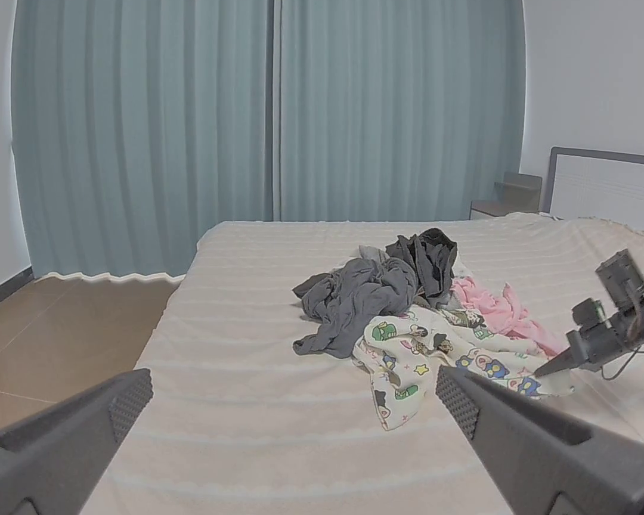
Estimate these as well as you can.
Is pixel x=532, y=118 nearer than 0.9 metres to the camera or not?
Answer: No.
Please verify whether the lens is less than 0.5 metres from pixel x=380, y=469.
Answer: Yes.
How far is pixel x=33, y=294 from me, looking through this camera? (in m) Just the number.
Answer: 1.38
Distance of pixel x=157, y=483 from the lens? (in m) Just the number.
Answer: 0.29
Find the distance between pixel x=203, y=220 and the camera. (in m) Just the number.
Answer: 1.65
